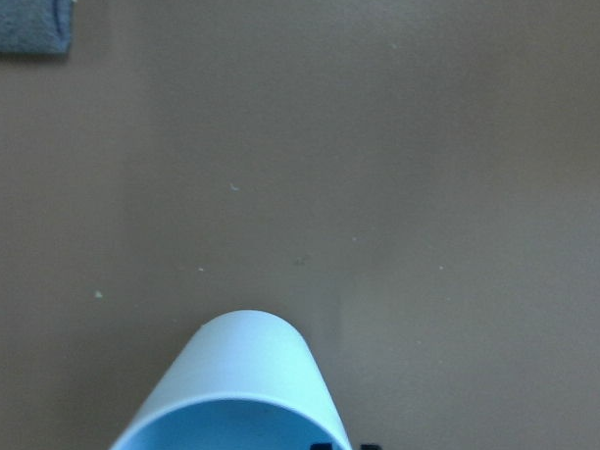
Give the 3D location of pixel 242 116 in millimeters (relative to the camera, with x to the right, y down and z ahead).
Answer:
(-25, -48, 198)

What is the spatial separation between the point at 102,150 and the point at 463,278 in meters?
0.17

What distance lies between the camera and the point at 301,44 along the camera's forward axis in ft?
0.64

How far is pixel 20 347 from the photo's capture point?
0.695 ft

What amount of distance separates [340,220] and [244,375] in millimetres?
84

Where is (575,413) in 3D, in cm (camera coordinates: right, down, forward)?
(12.7, 8.7, 20.8)

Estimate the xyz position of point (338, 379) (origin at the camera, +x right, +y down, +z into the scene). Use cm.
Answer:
(1.8, 7.1, 20.9)

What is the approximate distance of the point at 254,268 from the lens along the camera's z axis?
0.20 m

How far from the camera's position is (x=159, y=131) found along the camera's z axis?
0.20m

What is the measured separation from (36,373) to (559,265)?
24.4 cm

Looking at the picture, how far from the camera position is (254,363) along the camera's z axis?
0.497 ft

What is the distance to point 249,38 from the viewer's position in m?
0.20

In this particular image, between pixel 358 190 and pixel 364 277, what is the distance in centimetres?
3.9

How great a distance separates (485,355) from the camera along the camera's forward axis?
0.676 feet

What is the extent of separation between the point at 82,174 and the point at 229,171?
0.07 m

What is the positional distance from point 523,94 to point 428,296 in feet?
0.32

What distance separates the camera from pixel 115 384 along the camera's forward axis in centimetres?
21.2

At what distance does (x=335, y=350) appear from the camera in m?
0.21
